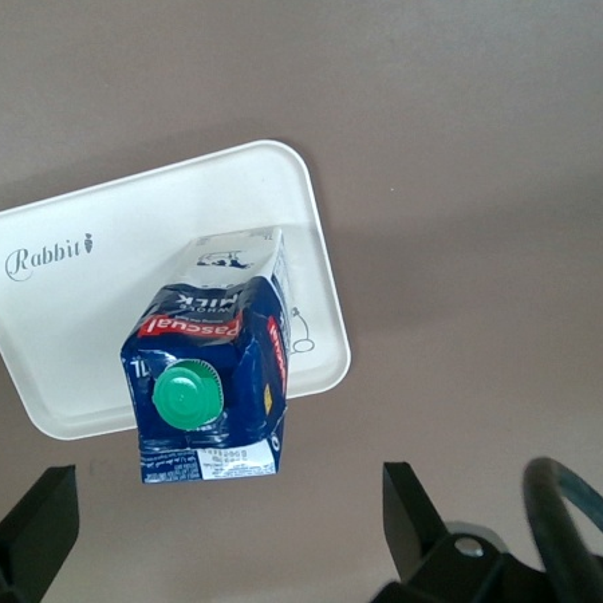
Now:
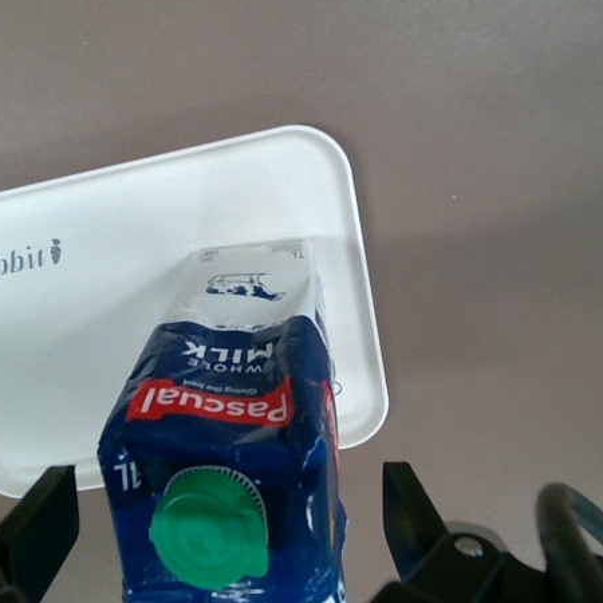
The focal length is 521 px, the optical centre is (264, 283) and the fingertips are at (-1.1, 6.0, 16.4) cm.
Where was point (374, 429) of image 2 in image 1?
[340, 376]
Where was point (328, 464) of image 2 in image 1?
[263, 359]
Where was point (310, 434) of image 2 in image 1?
[248, 338]
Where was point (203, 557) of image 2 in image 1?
[183, 410]
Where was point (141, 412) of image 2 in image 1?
[147, 331]
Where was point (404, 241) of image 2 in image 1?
[357, 227]
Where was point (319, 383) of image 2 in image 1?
[266, 317]
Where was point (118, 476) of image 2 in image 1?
[133, 368]
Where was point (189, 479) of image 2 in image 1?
[176, 367]
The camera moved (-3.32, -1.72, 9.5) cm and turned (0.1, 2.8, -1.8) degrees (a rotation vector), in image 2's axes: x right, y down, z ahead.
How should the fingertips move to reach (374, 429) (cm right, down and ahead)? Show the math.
In image 1: (340, 376)
Lens distortion: small
Corrected for the turn = (340, 376) rotated by (-0.1, -2.8, 1.8) degrees = (311, 378)
Shift in x = 311 − 374 = -63 px
Pixels from centre = 311 − 264 = 47 px
Depth = (focal length × move right − pixels from centre × move ahead) / shift = (521 × (-3.32) − 47 × 9.5) / (-63) = (-1729.72 − 446.5) / (-63) = -2176.22 / (-63) = 34.5 cm
Right of the camera = (x − centre x) × depth / focal length = (374 − 264) × 34.5 / 521 = 7.3 cm
Down from the camera = (y − centre y) × depth / focal length = (429 − 283) × 34.5 / 521 = 9.7 cm
From the fingertips = (right, down, depth) − fingertips = (7.3, 9.7, 34.5) − (-1.1, 6.0, 16.4) = (8.4, 3.7, 18.1) cm
Between the fingers? no
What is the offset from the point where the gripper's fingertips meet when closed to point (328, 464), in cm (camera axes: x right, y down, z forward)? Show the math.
In image 1: (263, 359)
Lens distortion: small
Corrected for the turn = (263, 359) rotated by (-0.1, -2.8, 1.8) degrees = (235, 360)
Shift in y = 360 − 464 = -104 px
Pixels from centre = 360 − 283 = 77 px
Depth = (focal length × move down − pixels from centre × move ahead) / shift = (521 × (-1.72) − 77 × 9.5) / (-104) = (-896.12 − 731.5) / (-104) = -1627.62 / (-104) = 15.7 cm
Right of the camera = (x − centre x) × depth / focal length = (328 − 264) × 15.7 / 521 = 1.9 cm
Down from the camera = (y − centre y) × depth / focal length = (464 − 283) × 15.7 / 521 = 5.5 cm
From the fingertips = (right, down, depth) − fingertips = (1.9, 5.5, 15.7) − (-1.1, 6.0, 16.4) = (3.0, -0.5, -0.7) cm
Between the fingers? maybe
